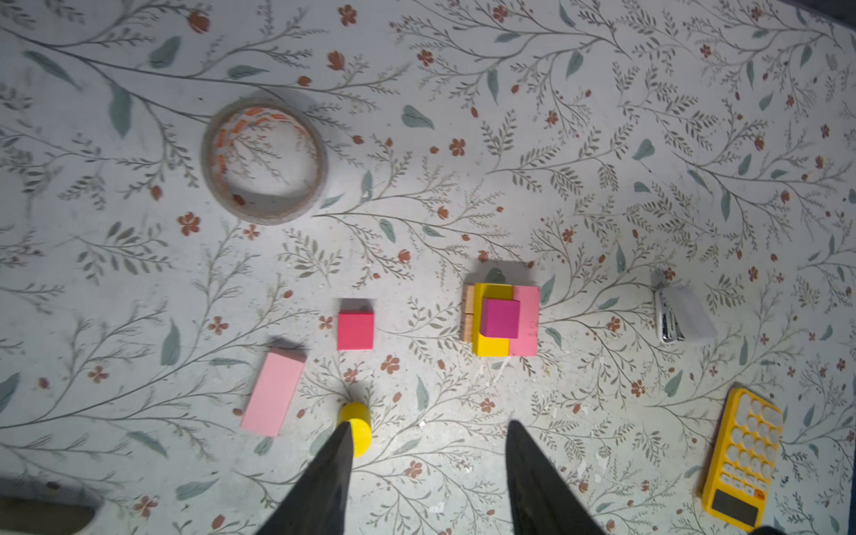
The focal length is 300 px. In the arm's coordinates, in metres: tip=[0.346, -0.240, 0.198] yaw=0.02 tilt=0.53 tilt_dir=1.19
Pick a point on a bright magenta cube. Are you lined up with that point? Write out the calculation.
Bright magenta cube: pixel (500, 313)
Spot straight below the gripper: (380, 332)
Gap right in the picture ~ 0.096 m
Gap up in the picture ~ 0.019 m
Picture right, in the arm's axes = (cos(yaw), sin(yaw)) = (cos(0.02), sin(0.02)) = (1.000, 0.020)
Picture up, in the arm's axes = (-sin(yaw), cos(yaw)) = (-0.020, 1.000)
Move = gap right * picture right + gap up * picture up = 0.096 * (1.000, 0.020) + 0.019 * (-0.020, 1.000) = (0.096, 0.021) m
Target = tip + move = (0.346, -0.240) + (0.096, 0.021) = (0.442, -0.219) m
Distance to move = sqrt(0.096**2 + 0.021**2) = 0.098 m
Lined up (within 0.02 m)? 0.098 >= 0.02, so no
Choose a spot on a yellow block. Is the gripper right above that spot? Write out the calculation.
Yellow block: pixel (358, 413)
Spot straight below the gripper: (380, 332)
Gap right in the picture ~ -0.020 m
Gap up in the picture ~ -0.059 m
Picture right, in the arm's axes = (cos(yaw), sin(yaw)) = (cos(0.02), sin(0.02)) = (1.000, 0.020)
Picture up, in the arm's axes = (-sin(yaw), cos(yaw)) = (-0.020, 1.000)
Move = gap right * picture right + gap up * picture up = -0.020 * (1.000, 0.020) + (-0.059) * (-0.020, 1.000) = (-0.019, -0.059) m
Target = tip + move = (0.346, -0.240) + (-0.019, -0.059) = (0.327, -0.299) m
Distance to move = sqrt((-0.019)**2 + (-0.059)**2) = 0.062 m
Lined up (within 0.02 m)? 0.062 >= 0.02, so no
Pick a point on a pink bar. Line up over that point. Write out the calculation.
Pink bar: pixel (277, 381)
Spot straight below the gripper: (380, 332)
Gap right in the picture ~ -0.084 m
Gap up in the picture ~ -0.030 m
Picture right, in the arm's axes = (cos(yaw), sin(yaw)) = (cos(0.02), sin(0.02)) = (1.000, 0.020)
Picture up, in the arm's axes = (-sin(yaw), cos(yaw)) = (-0.020, 1.000)
Move = gap right * picture right + gap up * picture up = -0.084 * (1.000, 0.020) + (-0.030) * (-0.020, 1.000) = (-0.083, -0.032) m
Target = tip + move = (0.346, -0.240) + (-0.083, -0.032) = (0.263, -0.272) m
Distance to move = sqrt((-0.083)**2 + (-0.032)**2) = 0.089 m
Lined up before the move (within 0.02 m)? 0.089 >= 0.02, so no
